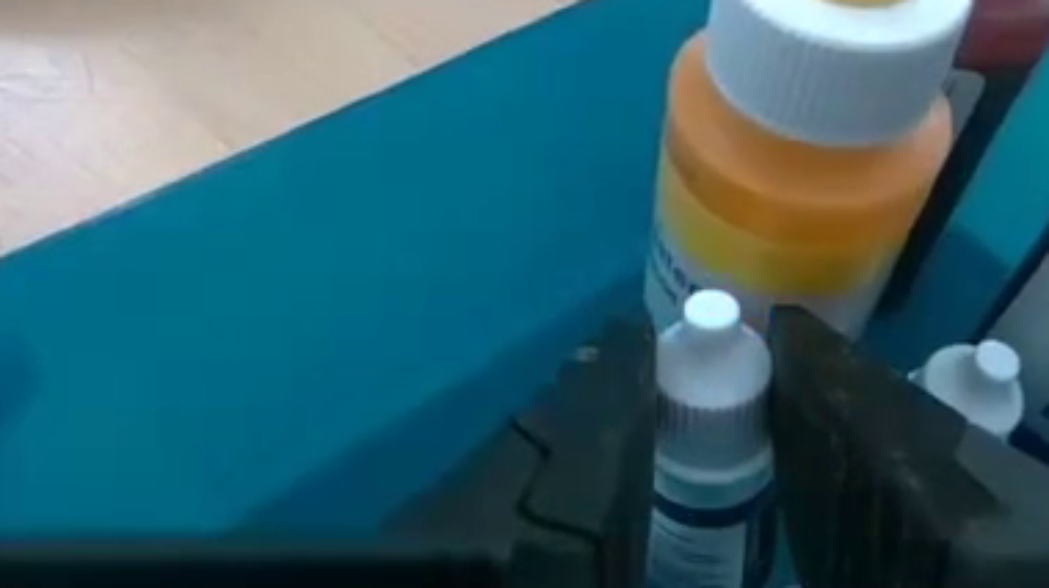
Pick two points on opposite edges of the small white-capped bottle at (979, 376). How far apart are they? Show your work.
True size ≈ 1.2 cm
Edge pixels: (942, 350), (1023, 408)
Size in pixels = √((1023 − 942)² + (408 − 350)²) = 100 px
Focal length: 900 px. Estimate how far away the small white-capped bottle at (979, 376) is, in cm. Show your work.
Distance from the camera = focal length × true size ÷ size in pixels = 900 × 1.2 ÷ 100 = 10.8 cm
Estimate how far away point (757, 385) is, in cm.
9.6
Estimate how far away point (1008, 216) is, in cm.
20.2
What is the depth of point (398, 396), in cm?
16.4
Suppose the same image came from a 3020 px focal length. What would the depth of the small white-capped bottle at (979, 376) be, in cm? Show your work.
Distance from the camera = focal length × true size ÷ size in pixels = 3020 × 1.2 ÷ 100 = 36.2 cm
